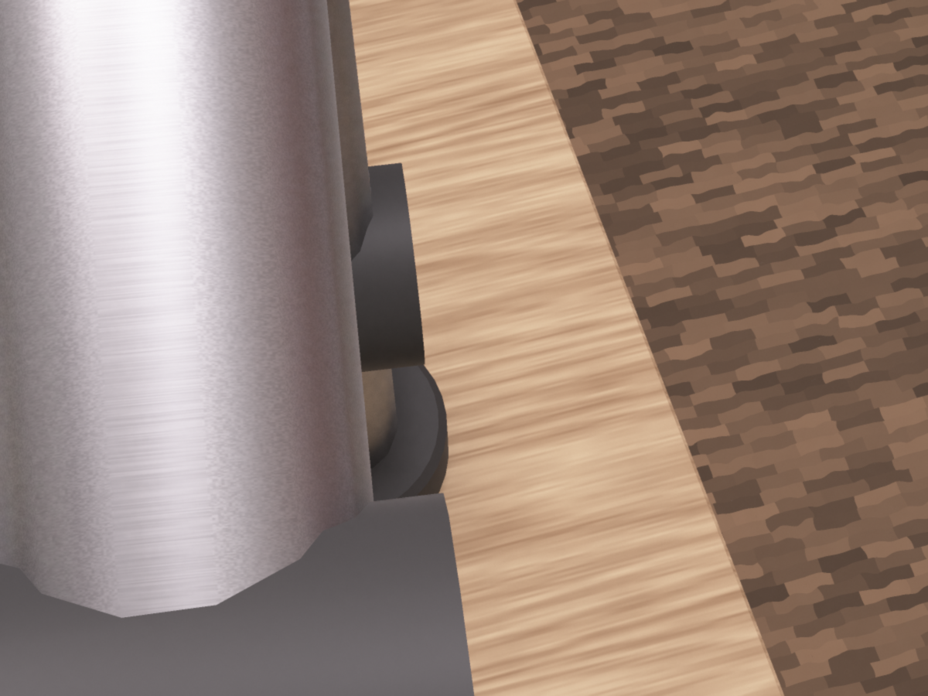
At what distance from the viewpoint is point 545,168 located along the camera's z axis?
1.005m

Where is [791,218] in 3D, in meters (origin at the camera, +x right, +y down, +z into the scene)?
(0.363, -0.144, 1.991)

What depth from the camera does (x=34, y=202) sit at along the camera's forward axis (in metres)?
0.302

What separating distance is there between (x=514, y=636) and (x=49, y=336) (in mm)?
588

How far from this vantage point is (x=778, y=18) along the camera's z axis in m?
2.141

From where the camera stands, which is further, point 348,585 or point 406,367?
point 406,367

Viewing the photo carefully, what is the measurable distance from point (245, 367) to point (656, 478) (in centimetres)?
62.3

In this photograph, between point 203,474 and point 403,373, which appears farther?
point 403,373

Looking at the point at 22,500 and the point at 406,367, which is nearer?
the point at 22,500

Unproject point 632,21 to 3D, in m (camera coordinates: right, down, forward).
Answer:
(0.201, -0.390, 2.144)

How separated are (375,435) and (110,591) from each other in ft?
1.836

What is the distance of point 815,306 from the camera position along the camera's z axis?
6.335ft

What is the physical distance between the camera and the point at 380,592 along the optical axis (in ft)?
0.941

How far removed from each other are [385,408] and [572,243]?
0.188 meters

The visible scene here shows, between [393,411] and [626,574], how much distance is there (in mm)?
140

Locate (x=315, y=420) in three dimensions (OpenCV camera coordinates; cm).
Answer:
(-2.5, 1.2, 30.5)

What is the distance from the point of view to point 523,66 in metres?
1.043

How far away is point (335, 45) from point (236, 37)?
0.336m

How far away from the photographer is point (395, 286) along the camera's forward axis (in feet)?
2.393

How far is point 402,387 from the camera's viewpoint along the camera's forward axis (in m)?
0.892

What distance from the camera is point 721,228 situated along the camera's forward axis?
1986 millimetres
